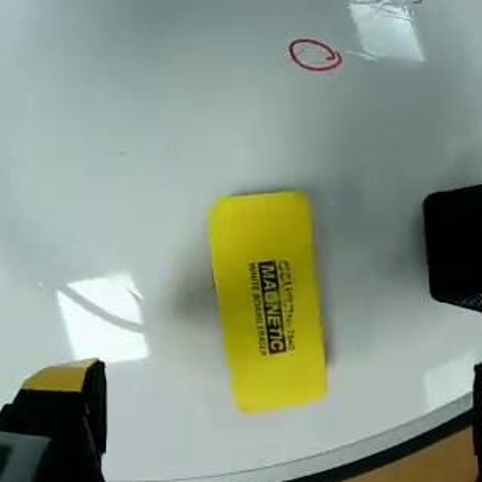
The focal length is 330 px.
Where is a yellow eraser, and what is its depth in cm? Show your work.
Position in the image: (259, 233)
Opposite edges: (219, 306), (318, 297)
Size in the image = √((318 − 219)² + (306 − 297)²) = 99 px
Physical size ≈ 4.8 cm
Distance from the camera = focal length × physical size ÷ size in the image = 330 × 4.8 ÷ 99 = 16.0 cm
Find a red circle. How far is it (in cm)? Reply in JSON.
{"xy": [333, 58], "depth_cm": 19.2}
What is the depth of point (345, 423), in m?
0.184
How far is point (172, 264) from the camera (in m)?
0.168
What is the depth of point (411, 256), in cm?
19.7
